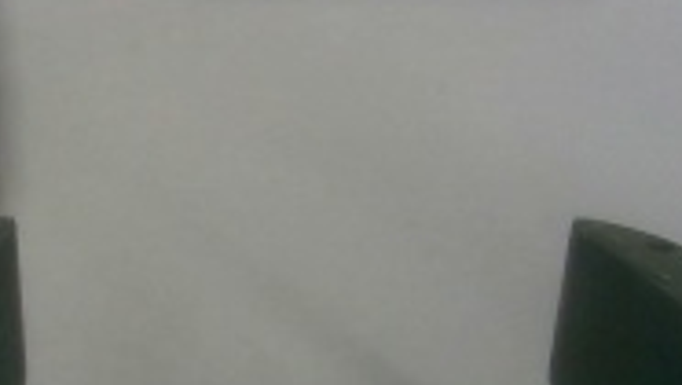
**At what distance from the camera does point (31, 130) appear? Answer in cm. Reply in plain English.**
In camera coordinates, point (31, 130) has a depth of 16.3 cm.

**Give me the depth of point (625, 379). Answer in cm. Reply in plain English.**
In this image, the depth of point (625, 379) is roughly 8.8 cm.

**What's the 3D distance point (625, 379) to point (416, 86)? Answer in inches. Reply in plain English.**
Between point (625, 379) and point (416, 86), the distance is 4.0 in.

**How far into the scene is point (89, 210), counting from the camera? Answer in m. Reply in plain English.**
The camera sees point (89, 210) at a depth of 0.151 m.

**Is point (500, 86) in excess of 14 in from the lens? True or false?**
False

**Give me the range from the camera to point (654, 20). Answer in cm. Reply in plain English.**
Point (654, 20) appears at a camera distance of 19.6 cm.

